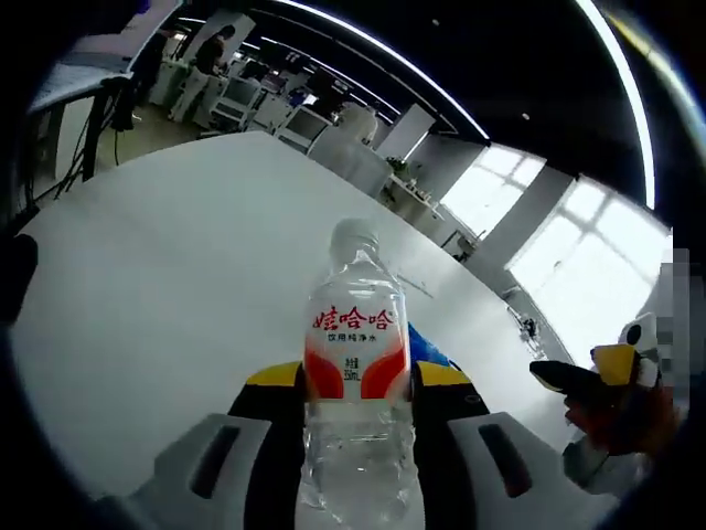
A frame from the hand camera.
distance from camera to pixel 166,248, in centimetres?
19.5cm

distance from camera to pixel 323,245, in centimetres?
43.7cm

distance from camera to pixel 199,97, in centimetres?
199.4cm

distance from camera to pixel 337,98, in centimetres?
271.6cm

